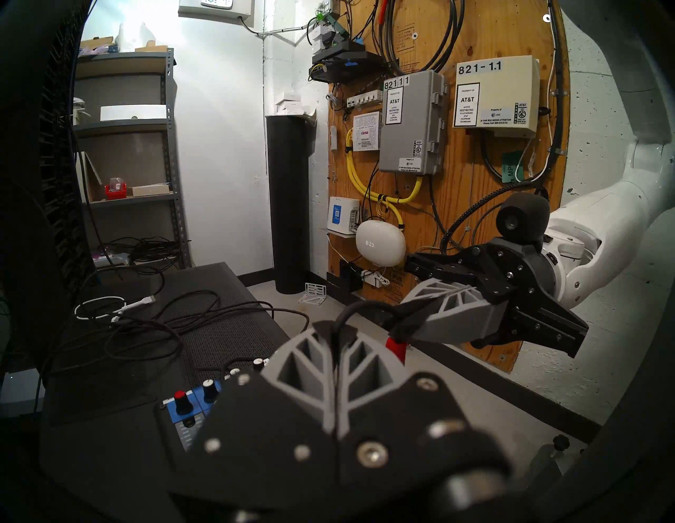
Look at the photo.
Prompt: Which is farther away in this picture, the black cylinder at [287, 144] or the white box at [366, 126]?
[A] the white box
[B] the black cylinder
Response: [B] the black cylinder

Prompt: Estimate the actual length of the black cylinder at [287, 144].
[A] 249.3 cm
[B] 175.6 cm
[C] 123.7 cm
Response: [C] 123.7 cm

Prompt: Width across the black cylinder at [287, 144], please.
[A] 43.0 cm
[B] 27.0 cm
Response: [B] 27.0 cm

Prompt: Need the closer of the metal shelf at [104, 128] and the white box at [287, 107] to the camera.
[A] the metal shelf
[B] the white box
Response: [A] the metal shelf

